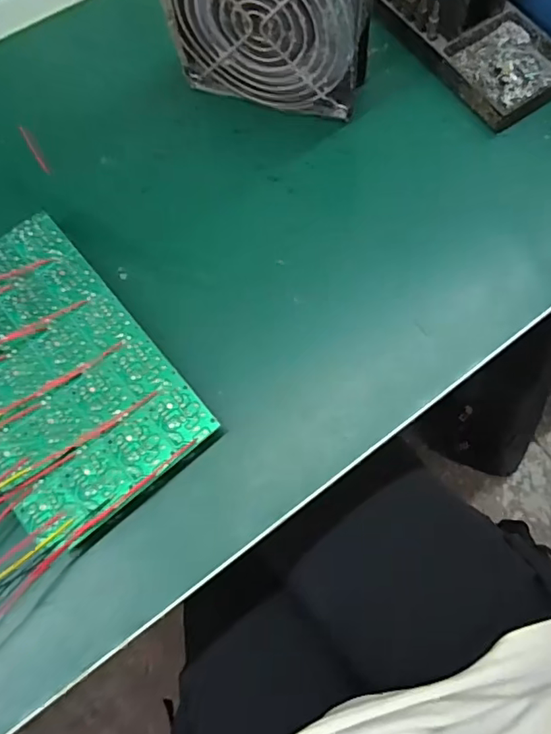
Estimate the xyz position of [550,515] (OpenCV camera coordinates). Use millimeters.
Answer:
(516, 279, 949)

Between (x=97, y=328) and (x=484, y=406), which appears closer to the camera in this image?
(x=97, y=328)

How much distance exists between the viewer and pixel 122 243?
331mm

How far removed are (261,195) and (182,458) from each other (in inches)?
7.39

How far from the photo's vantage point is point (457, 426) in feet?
3.08

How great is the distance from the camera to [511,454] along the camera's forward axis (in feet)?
3.05

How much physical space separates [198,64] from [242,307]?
0.17 m

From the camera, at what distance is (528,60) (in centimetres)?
34.3

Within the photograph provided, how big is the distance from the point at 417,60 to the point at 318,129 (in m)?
0.09

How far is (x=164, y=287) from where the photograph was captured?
1.159 feet

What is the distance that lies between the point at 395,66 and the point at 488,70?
2.55 inches

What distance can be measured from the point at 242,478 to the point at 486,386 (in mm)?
611

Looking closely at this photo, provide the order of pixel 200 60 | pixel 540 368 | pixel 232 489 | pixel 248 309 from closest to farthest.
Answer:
pixel 200 60
pixel 248 309
pixel 232 489
pixel 540 368

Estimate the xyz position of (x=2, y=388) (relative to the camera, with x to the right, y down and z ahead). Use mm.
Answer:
(-144, 11, 296)

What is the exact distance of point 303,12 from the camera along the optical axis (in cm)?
28.1

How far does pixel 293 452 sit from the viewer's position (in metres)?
0.46

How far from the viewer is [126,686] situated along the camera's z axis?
0.94 meters

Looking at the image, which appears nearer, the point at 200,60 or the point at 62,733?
the point at 200,60

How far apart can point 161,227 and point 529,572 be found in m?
0.36

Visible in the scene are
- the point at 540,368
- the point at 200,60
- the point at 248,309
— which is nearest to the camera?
the point at 200,60

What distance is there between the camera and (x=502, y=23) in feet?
1.15

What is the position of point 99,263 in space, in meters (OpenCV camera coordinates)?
(-0.104, -0.062, 0.322)

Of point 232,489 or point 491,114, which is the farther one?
point 232,489
